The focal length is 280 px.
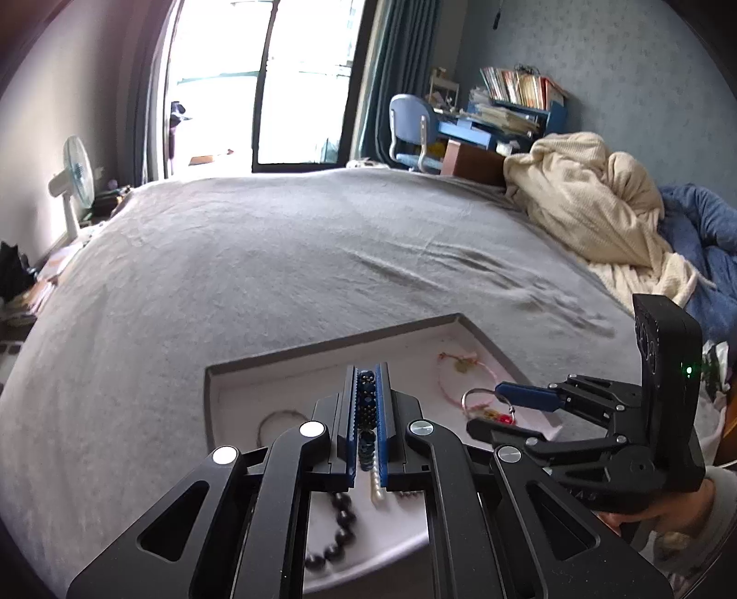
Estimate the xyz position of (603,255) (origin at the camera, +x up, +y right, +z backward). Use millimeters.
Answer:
(168, 814, -725)

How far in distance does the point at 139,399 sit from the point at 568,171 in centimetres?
127.2

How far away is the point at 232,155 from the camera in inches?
96.71

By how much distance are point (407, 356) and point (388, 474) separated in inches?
9.89

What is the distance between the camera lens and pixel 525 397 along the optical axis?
7.53 inches

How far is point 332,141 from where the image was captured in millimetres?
2235

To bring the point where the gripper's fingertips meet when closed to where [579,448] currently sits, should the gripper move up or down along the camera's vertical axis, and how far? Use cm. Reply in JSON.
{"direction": "down", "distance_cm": 4.7}

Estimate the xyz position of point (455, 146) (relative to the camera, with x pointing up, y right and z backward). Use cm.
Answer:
(67.2, 36.9, -103.3)

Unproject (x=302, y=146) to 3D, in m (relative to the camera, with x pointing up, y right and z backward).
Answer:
(1.451, -0.610, -2.267)

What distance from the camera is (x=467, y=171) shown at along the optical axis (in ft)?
3.559

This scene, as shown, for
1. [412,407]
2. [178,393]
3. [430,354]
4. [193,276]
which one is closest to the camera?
[412,407]

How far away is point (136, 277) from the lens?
0.327 metres

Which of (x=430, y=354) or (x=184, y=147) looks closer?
(x=430, y=354)

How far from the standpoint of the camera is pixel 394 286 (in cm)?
43.2

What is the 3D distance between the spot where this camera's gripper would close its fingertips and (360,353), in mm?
164

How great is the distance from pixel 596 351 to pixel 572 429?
228 mm

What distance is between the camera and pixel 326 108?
2.067m

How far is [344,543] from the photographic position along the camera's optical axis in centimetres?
14.1

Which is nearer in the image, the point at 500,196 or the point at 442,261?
the point at 442,261

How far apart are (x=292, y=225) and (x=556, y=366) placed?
0.528 m

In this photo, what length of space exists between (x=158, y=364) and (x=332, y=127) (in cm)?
255.2

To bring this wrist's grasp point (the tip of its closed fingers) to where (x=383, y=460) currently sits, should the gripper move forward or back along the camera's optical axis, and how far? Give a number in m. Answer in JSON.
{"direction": "back", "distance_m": 0.060}

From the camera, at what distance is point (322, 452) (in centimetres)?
7.3

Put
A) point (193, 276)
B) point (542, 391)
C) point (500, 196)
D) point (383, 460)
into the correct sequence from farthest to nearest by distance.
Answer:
1. point (500, 196)
2. point (193, 276)
3. point (542, 391)
4. point (383, 460)

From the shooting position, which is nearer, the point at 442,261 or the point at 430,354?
the point at 430,354

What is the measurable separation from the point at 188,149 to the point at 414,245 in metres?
2.755

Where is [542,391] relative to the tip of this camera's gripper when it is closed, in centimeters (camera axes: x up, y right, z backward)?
(-3.3, 13.5, -5.3)
